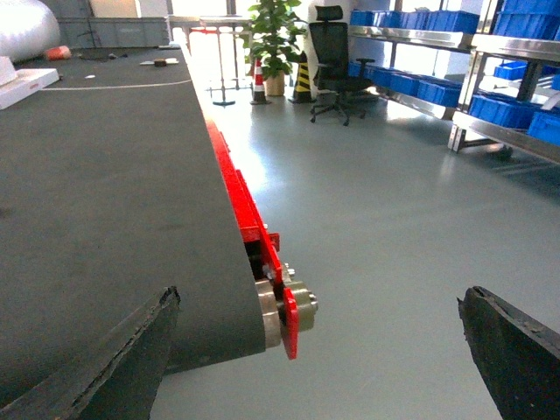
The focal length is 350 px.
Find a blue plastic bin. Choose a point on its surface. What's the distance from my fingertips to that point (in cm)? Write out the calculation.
Where the fingertips would meet: pixel (317, 297), depth: about 10.1 cm
Blue plastic bin: pixel (545, 124), depth: about 220.5 cm
Forward = object depth - fingertip depth = 220.5 - 10.1 = 210.4 cm
Right of the fingertips: about 162.2 cm
Down from the fingertips: about -60.7 cm
Distance = sqrt(forward^2 + right^2 + down^2) = sqrt(210.4^2 + 162.2^2 + (-60.7)^2) = 272.5 cm
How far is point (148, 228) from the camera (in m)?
0.532
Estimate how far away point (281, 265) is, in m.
0.485
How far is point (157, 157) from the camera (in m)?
0.791
